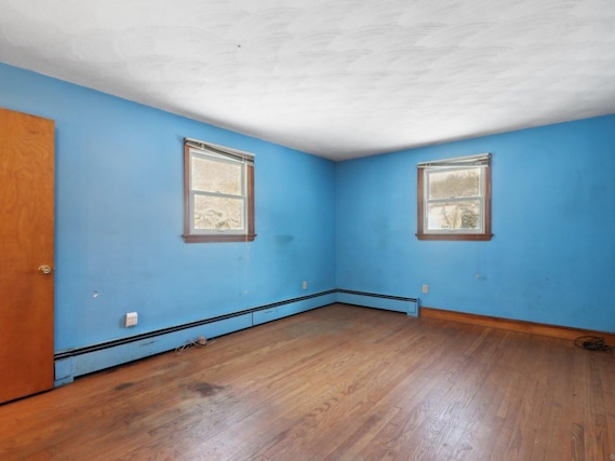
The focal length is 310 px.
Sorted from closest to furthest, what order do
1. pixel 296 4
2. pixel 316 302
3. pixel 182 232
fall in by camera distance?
pixel 296 4
pixel 182 232
pixel 316 302

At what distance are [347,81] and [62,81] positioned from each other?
2.29m

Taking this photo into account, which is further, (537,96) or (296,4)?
(537,96)

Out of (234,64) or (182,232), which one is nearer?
(234,64)

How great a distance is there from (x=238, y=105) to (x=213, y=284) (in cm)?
196

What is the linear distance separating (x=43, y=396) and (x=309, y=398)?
1.93m

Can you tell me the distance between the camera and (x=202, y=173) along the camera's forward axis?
3573 millimetres

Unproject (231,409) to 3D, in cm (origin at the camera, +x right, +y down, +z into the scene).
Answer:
(-51, 121, 213)

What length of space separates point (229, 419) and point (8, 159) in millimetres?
2341

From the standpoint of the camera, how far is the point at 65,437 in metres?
1.88

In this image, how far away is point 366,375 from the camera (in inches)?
103

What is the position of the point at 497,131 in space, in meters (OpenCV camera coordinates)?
(2.34, -1.22, 3.73)

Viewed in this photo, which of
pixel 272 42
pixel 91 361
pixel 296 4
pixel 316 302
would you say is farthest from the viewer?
pixel 316 302

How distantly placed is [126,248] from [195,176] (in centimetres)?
103

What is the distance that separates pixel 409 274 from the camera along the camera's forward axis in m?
4.60

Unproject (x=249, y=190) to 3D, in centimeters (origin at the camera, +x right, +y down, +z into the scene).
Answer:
(-74, -51, 402)

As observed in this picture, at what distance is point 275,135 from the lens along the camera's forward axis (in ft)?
13.2

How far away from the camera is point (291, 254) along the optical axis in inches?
182

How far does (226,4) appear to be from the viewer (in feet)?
5.64

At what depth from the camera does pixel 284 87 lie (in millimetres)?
2677

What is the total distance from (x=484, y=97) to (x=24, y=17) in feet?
11.1

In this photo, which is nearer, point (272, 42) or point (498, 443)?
point (498, 443)

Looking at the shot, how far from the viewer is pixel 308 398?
2.25m
